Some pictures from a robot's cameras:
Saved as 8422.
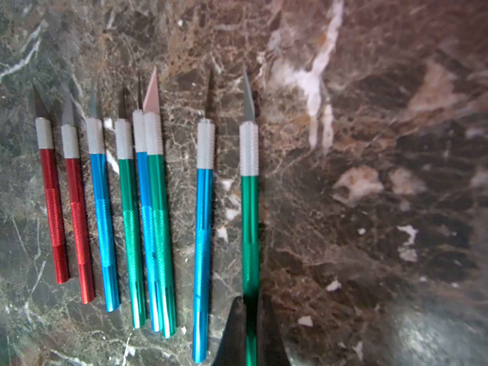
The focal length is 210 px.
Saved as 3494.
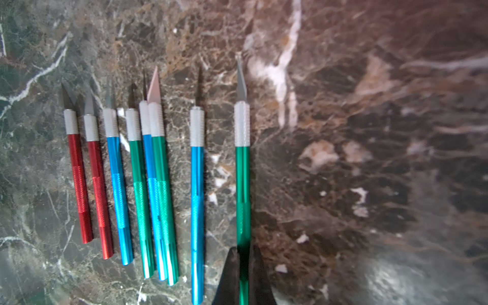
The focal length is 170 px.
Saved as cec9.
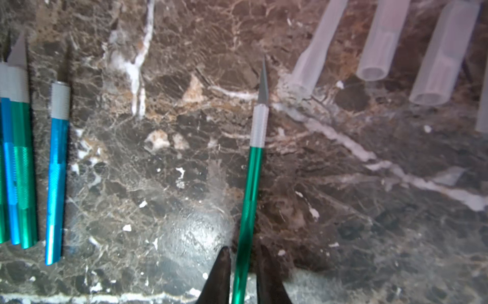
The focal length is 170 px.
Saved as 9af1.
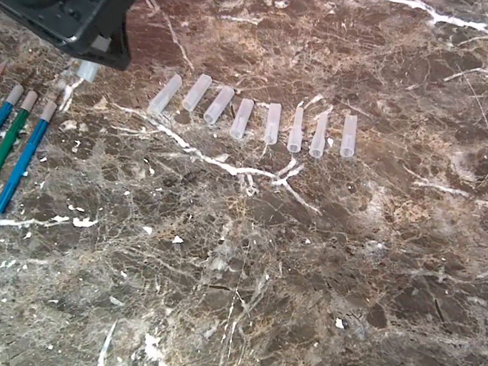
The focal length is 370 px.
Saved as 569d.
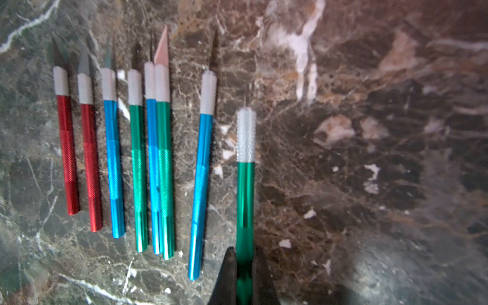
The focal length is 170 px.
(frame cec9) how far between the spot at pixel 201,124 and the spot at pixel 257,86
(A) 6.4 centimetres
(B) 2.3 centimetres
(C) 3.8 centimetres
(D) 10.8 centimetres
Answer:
(C)
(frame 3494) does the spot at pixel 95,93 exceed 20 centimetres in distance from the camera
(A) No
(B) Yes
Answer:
(A)
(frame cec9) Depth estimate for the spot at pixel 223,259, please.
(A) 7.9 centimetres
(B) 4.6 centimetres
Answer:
(A)
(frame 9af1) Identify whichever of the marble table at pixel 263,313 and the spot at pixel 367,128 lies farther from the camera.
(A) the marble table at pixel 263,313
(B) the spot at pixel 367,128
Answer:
(B)
